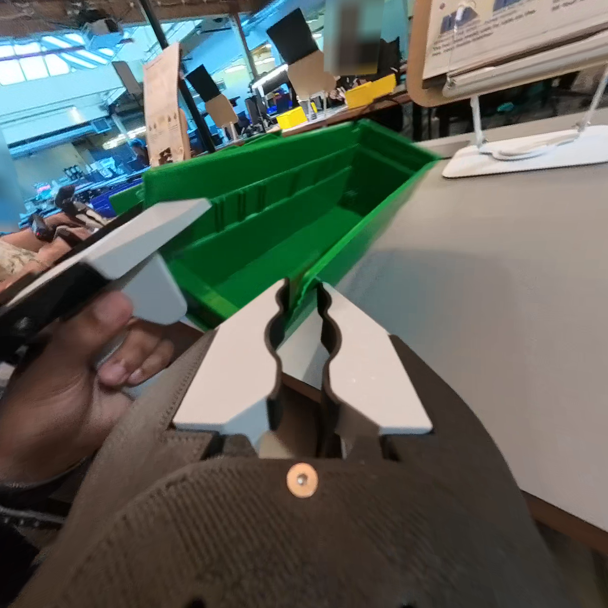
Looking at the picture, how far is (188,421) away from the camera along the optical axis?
0.210ft

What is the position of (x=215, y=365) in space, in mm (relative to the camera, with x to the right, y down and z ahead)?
(-27, 19, 79)

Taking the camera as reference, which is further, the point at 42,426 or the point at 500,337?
the point at 500,337

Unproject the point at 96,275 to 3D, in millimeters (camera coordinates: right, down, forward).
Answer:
(-97, -13, 119)

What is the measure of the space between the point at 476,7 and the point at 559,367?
478mm

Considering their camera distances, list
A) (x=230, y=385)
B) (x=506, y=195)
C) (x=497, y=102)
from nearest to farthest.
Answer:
(x=230, y=385) < (x=506, y=195) < (x=497, y=102)

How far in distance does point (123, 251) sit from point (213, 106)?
302.3cm

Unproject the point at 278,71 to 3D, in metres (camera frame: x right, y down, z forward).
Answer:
(-0.191, -1.717, 1.886)

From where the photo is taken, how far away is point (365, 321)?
0.326 feet

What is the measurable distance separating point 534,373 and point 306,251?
0.214 meters

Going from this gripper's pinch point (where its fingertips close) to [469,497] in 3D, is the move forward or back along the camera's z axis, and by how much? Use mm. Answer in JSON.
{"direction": "back", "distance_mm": 102}

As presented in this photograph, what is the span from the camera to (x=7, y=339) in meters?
0.109

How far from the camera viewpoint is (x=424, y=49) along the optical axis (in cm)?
39.6

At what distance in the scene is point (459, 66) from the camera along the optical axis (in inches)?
14.57

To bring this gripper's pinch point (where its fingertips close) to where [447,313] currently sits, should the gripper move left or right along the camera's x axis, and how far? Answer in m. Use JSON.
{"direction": "right", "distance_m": 0.138}

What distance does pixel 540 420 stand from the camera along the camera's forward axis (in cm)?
16.1

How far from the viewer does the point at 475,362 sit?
20.1cm

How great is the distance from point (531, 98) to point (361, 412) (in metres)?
4.086

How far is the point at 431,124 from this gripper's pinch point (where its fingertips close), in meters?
2.887

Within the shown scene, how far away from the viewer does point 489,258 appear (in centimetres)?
28.4

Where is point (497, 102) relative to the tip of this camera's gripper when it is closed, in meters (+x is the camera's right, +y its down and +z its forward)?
(1.370, -1.411, 1.649)

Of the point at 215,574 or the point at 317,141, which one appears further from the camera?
the point at 317,141

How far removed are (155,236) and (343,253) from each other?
0.103 metres

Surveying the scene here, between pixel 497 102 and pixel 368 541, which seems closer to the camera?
pixel 368 541

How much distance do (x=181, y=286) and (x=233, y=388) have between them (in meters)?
0.106

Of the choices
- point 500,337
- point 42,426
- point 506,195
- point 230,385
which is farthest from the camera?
point 506,195

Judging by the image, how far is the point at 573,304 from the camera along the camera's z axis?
213mm
